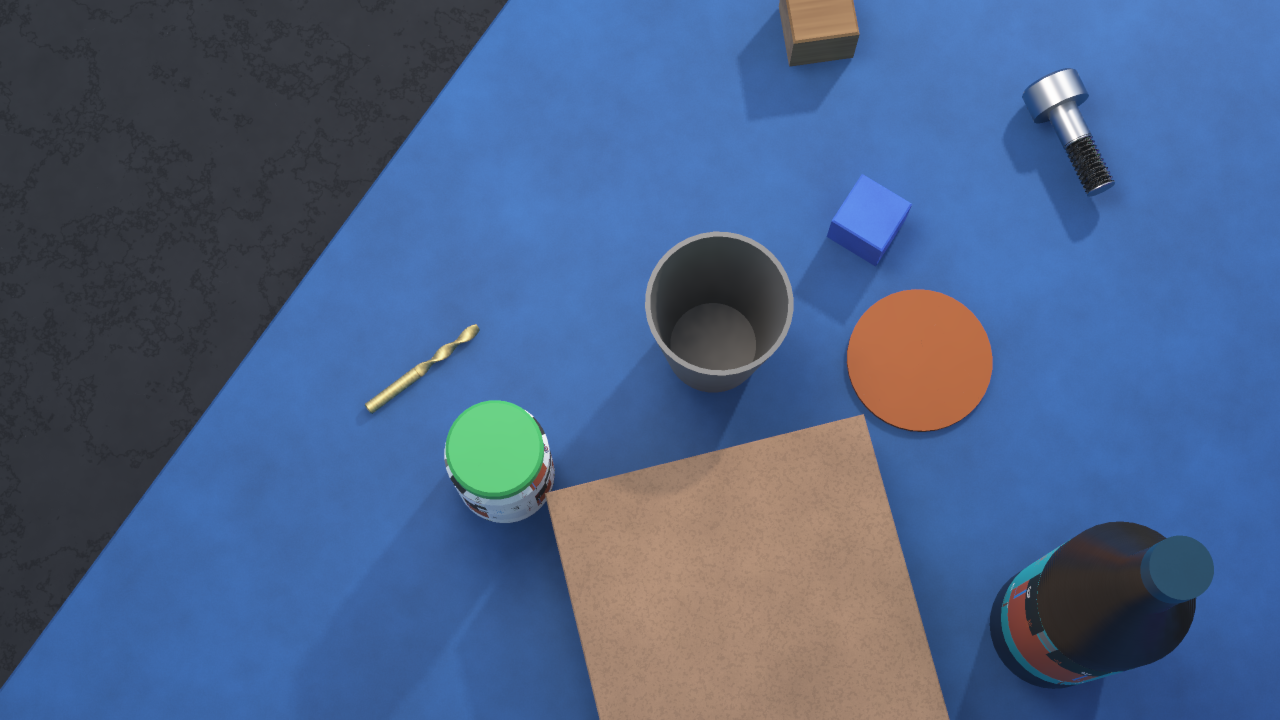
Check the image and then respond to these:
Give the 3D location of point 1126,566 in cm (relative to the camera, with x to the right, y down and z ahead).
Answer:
(23.7, 10.1, 96.6)

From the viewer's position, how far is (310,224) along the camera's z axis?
2218mm

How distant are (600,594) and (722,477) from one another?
0.327ft

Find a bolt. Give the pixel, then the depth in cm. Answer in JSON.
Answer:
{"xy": [1069, 124], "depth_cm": 125.3}

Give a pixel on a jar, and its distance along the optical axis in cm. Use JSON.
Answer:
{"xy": [499, 461], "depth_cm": 113.6}

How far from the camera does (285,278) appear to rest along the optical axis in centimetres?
220.4

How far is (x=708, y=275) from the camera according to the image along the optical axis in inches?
47.58

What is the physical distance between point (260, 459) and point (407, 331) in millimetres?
122

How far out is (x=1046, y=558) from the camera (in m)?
1.084

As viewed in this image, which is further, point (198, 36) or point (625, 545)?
point (198, 36)

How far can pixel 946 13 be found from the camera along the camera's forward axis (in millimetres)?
1300

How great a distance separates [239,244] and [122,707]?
1076 mm

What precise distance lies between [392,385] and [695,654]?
260 millimetres

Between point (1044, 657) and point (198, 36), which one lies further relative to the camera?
point (198, 36)

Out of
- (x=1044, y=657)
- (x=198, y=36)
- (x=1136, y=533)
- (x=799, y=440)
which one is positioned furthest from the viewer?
(x=198, y=36)

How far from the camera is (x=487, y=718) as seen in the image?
3.937ft

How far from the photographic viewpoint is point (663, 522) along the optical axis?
1.162 m

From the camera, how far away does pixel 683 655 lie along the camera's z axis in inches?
45.08

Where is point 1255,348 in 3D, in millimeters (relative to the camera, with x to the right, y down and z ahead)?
(389, -7, 1250)
